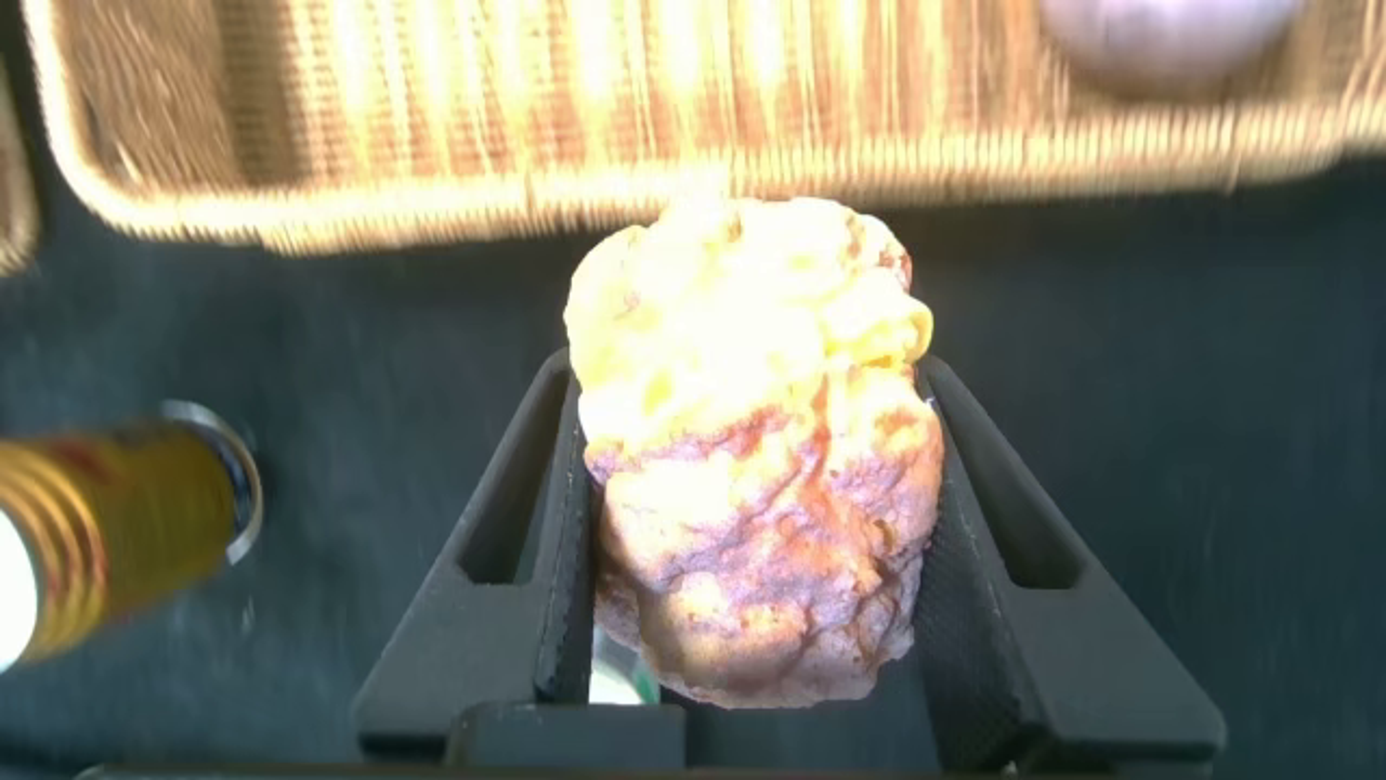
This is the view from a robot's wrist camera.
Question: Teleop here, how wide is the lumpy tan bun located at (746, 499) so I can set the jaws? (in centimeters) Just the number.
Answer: 4.6

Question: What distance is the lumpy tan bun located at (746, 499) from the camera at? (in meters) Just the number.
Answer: 0.085

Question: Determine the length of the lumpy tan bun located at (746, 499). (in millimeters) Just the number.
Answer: 72

